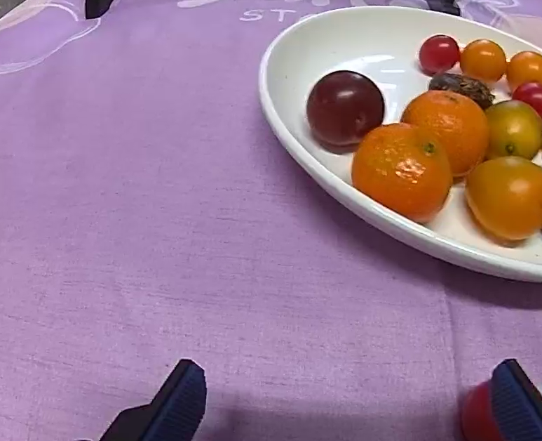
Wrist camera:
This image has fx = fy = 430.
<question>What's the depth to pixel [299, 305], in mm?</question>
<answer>167 mm.</answer>
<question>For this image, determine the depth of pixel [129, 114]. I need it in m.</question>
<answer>0.246 m.</answer>
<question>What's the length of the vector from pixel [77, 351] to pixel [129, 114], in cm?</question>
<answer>14.7 cm.</answer>
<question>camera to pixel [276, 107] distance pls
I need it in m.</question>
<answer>0.198 m.</answer>
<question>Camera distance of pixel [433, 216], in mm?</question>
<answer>170 mm.</answer>
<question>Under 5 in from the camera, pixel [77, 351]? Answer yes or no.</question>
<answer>No.</answer>
